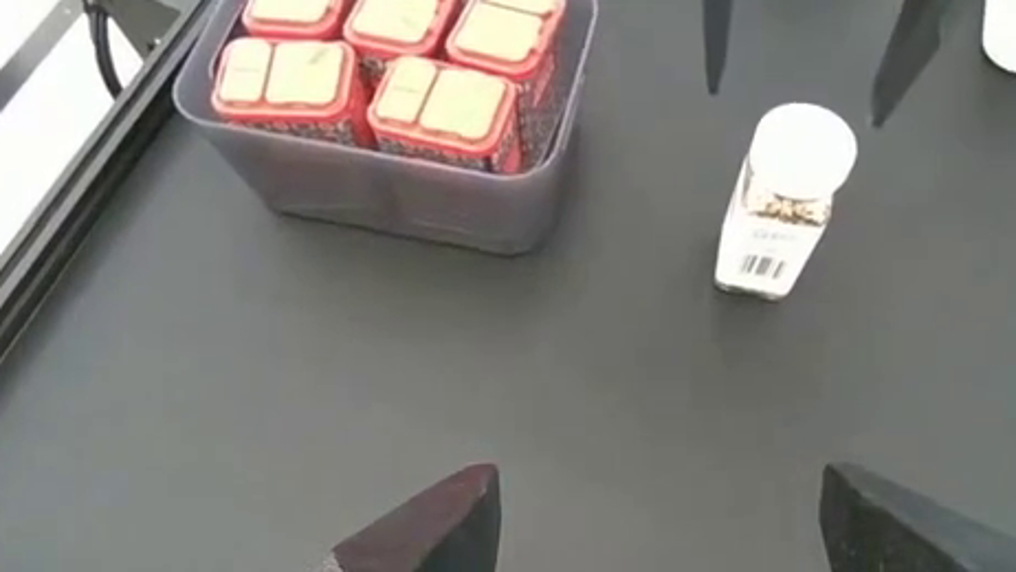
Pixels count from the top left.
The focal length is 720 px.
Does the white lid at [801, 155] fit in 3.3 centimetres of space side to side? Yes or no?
No.
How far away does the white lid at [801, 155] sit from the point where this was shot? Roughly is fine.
The range from the camera to the white lid at [801, 155] is 31 centimetres.
